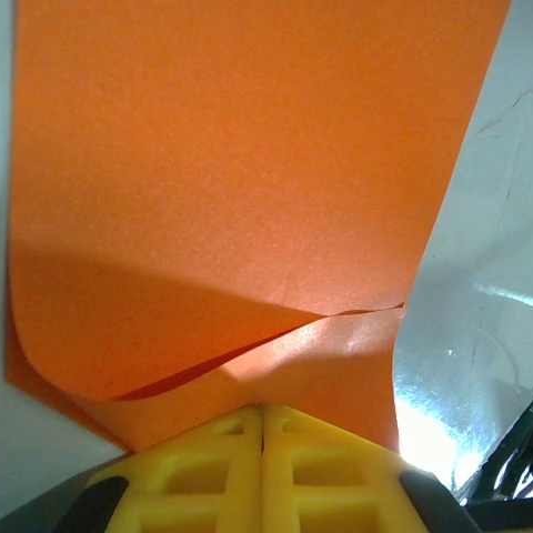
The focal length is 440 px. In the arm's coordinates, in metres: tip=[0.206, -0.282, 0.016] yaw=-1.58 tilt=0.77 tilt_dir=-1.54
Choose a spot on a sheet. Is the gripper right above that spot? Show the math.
Sheet: at (233, 200)
Spot straight below the gripper: (258, 425)
Gap right in the image ~ -0.005 m
Gap up in the image ~ 0.051 m
Image right, in the arm's axes = (cos(yaw), sin(yaw)) = (cos(-1.58), sin(-1.58)) = (-0.009, -1.000)
Image up, in the arm's axes = (-sin(yaw), cos(yaw)) = (1.000, -0.009)
Move = gap right * image right + gap up * image up = -0.005 * (-0.009, -1.000) + 0.051 * (1.000, -0.009) = (0.051, 0.005) m
Target = tip + move = (0.206, -0.282) + (0.051, 0.005) = (0.257, -0.277) m
Length of the move = sqrt(0.051**2 + 0.005**2) = 0.051 m
Lined up (within 0.02 m)? 0.051 >= 0.02, so no
